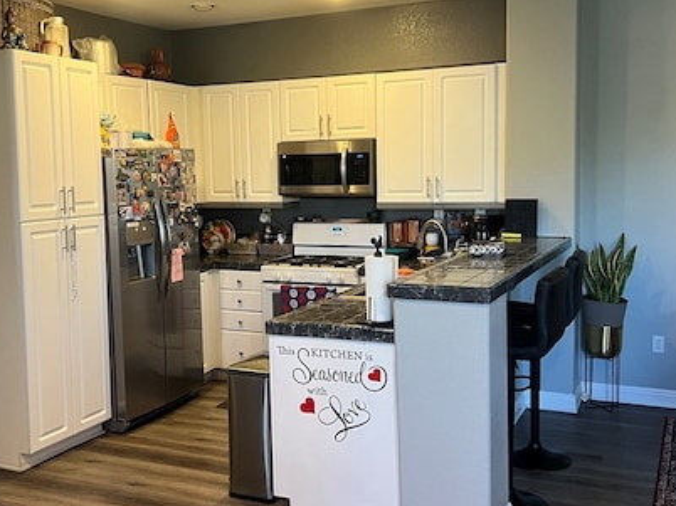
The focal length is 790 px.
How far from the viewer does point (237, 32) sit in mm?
5820

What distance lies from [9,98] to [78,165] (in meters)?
0.57

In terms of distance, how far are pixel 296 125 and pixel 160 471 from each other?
104 inches

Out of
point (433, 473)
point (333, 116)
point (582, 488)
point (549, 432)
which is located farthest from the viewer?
point (333, 116)

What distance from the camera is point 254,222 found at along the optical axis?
6.13m

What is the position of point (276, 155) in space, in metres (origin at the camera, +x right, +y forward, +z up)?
(-0.45, 5.68, 0.71)

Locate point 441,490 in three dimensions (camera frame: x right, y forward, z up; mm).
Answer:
(402, 3148, -929)

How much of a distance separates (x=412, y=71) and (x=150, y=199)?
189cm

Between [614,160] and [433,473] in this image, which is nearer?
[433,473]

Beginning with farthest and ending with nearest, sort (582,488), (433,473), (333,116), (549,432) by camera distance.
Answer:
(333,116) → (549,432) → (582,488) → (433,473)

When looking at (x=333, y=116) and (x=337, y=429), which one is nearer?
(x=337, y=429)

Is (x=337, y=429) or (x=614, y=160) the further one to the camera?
(x=614, y=160)

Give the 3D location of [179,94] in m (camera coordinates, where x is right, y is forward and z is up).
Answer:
(-1.15, 5.63, 1.14)

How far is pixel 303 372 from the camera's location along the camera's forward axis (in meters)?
3.36

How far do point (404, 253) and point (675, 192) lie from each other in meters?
1.72

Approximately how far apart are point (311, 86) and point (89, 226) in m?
1.97

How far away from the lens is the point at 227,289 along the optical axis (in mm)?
5601

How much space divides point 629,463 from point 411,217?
7.22 feet

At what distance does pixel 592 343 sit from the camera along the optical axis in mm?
4853

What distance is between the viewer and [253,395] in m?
3.64

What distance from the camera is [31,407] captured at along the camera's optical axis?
4009mm

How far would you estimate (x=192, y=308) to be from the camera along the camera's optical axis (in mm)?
5211

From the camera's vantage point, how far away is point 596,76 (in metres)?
5.06
